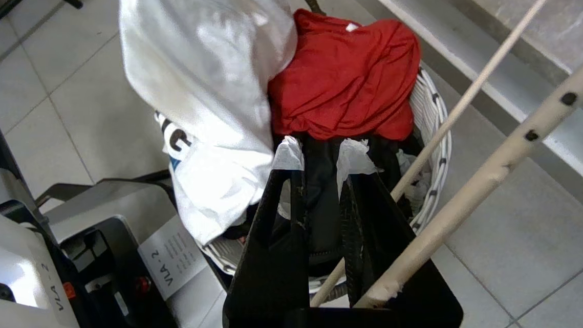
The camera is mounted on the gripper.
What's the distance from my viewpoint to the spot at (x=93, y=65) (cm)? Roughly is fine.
101 centimeters
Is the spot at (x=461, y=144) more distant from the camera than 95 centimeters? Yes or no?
No
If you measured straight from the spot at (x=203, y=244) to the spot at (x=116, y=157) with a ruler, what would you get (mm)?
635 millimeters
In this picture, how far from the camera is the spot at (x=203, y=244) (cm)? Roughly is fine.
42 centimeters
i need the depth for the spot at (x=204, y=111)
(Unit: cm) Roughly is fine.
33 centimeters
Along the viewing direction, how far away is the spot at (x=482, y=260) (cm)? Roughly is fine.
64 centimeters
